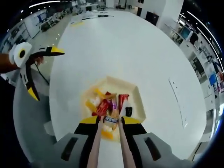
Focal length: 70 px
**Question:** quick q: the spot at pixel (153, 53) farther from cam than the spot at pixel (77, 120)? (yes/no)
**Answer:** yes

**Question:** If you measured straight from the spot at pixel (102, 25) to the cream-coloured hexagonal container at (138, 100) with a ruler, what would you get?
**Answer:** 0.669 m

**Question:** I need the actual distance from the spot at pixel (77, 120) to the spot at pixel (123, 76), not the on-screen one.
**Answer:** 0.240 m

